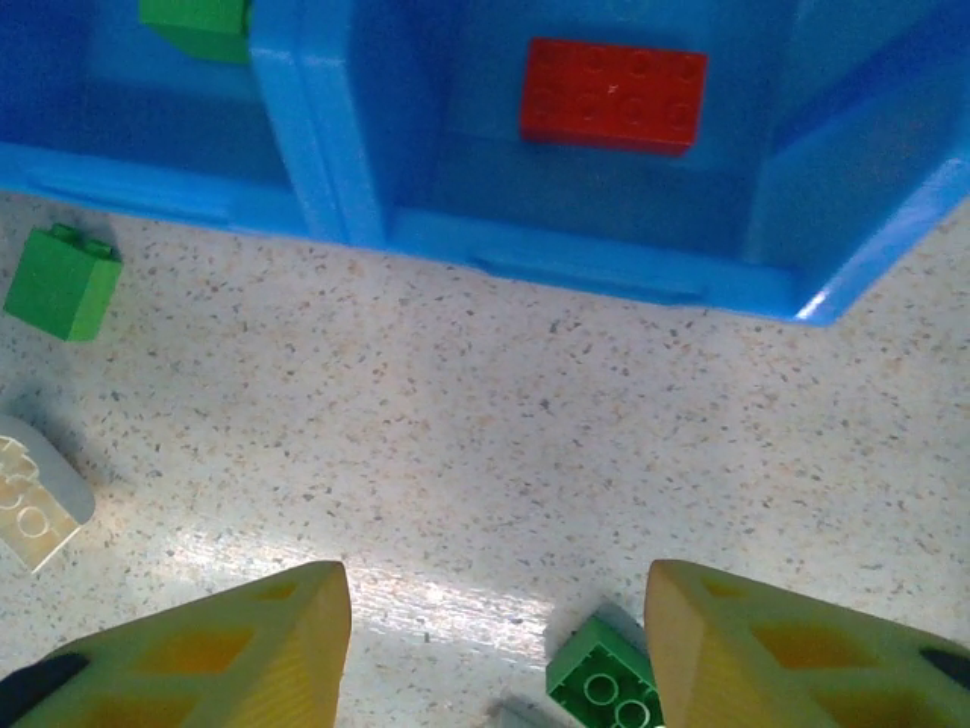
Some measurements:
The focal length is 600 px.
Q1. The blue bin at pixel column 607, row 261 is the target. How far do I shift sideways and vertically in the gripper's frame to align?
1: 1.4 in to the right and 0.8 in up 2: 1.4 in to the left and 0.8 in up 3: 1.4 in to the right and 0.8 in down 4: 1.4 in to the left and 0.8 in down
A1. 1

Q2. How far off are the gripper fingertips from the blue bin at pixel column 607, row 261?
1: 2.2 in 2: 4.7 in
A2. 2

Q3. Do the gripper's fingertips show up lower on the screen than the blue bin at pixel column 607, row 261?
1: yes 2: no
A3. 1

